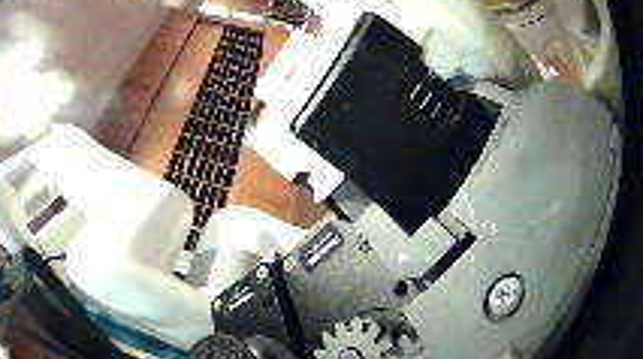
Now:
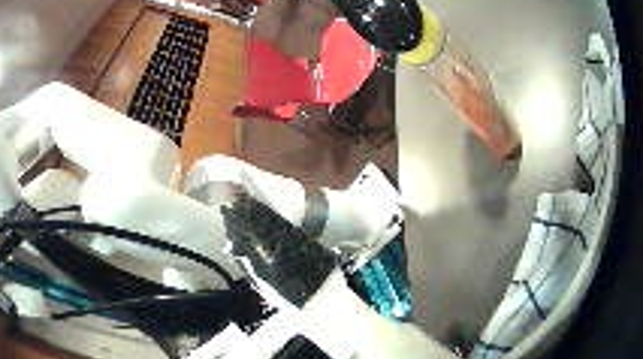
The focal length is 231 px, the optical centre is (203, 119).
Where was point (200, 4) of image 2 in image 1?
[253, 12]
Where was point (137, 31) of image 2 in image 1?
[191, 45]
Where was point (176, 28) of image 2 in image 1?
[230, 38]
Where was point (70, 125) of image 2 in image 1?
[72, 175]
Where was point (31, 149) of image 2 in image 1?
[40, 195]
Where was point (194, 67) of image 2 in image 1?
[250, 76]
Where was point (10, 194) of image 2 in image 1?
[19, 239]
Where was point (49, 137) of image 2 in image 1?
[56, 185]
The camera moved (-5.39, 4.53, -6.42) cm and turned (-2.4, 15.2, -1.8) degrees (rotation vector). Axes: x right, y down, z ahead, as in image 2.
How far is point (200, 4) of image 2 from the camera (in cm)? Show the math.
Same point in image 1: (253, 12)
Lens distortion: too large to triangulate
Depth ≈ 467.1 cm
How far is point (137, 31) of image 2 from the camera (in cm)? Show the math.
Same point in image 1: (191, 45)
Lens distortion: small
Corrected for the turn = (191, 45) rotated by (2.4, -15.2, 1.8) degrees = (129, 29)
Parallax in x = 129 - 137 = -8 px, too small to triangulate
Depth ≈ 392.3 cm
